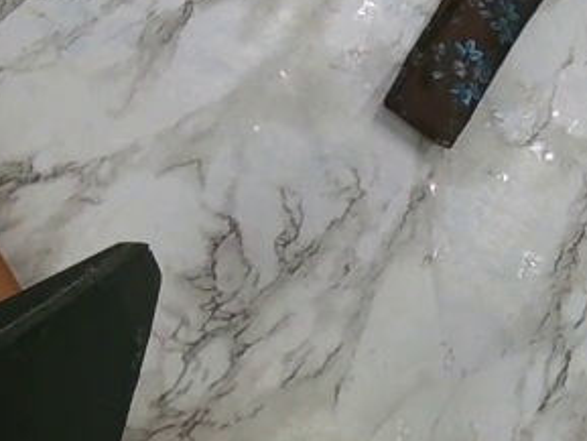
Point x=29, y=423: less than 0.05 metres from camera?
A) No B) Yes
A
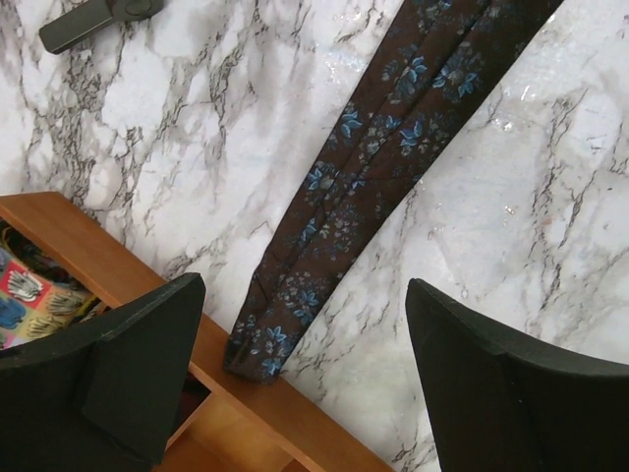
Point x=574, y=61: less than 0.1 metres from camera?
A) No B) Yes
A
